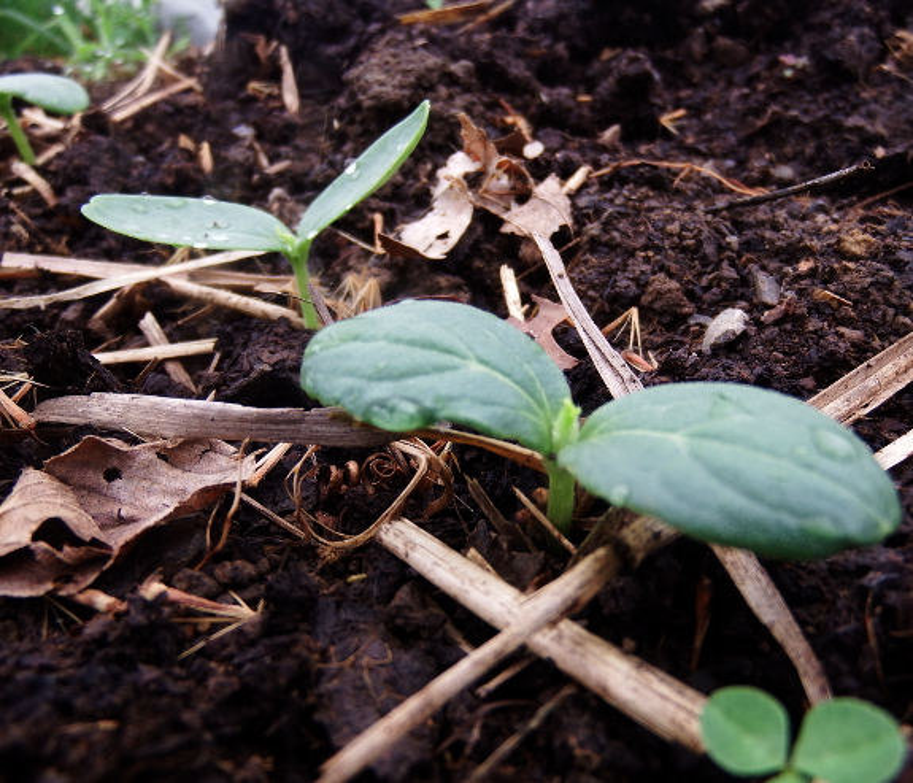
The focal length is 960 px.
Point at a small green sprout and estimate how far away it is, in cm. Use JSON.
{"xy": [626, 440], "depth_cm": 11.6}
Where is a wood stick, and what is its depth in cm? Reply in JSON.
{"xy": [210, 420], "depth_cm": 14.2}
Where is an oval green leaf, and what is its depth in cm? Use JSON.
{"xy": [735, 469], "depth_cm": 10.9}
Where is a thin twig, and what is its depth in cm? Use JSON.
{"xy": [796, 188], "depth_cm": 18.5}
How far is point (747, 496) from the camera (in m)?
0.11
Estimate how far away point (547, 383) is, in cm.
12.9
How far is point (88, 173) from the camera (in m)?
0.21
